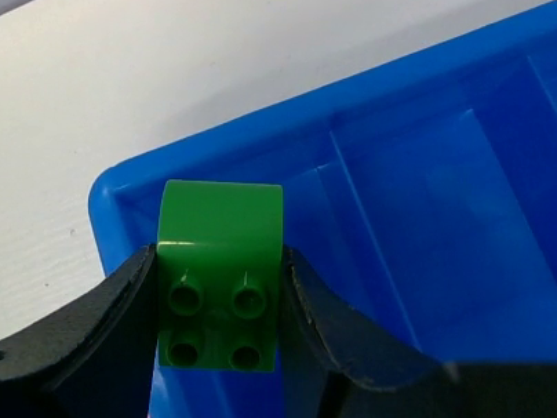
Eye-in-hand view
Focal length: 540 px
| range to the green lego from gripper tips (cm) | 1.7 |
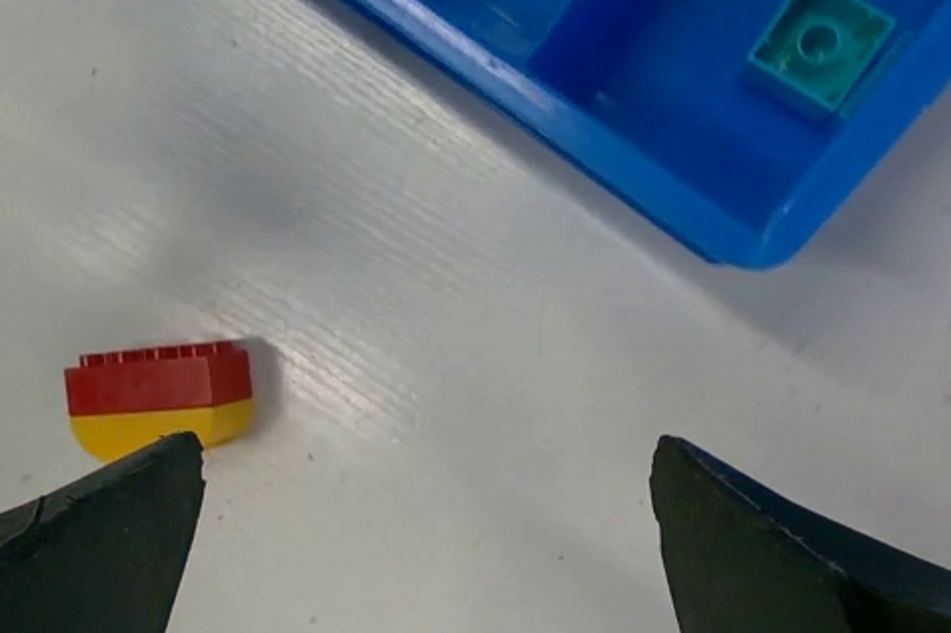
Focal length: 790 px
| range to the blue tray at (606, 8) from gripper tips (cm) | 16.9 |
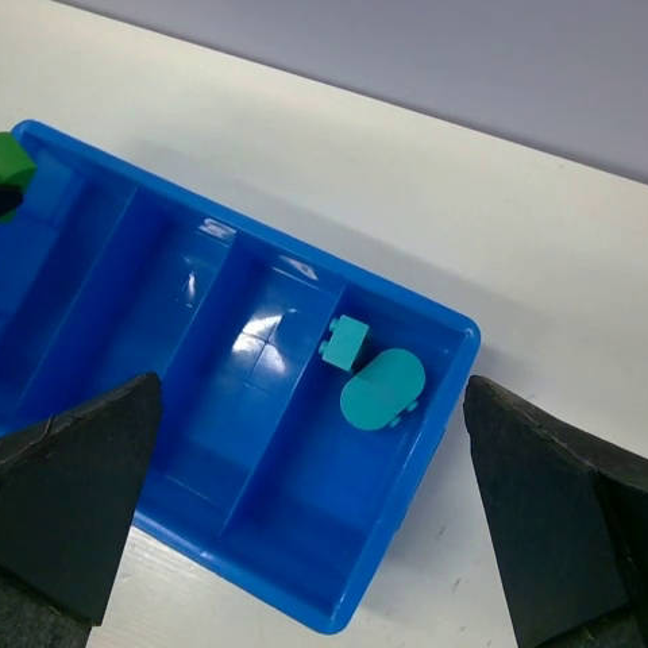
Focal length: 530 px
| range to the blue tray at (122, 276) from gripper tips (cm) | 29.9 |
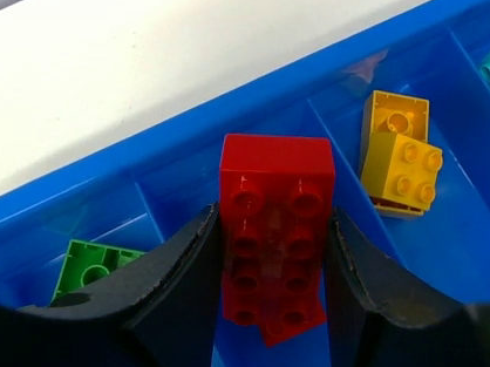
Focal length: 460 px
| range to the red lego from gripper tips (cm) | 2.5 |
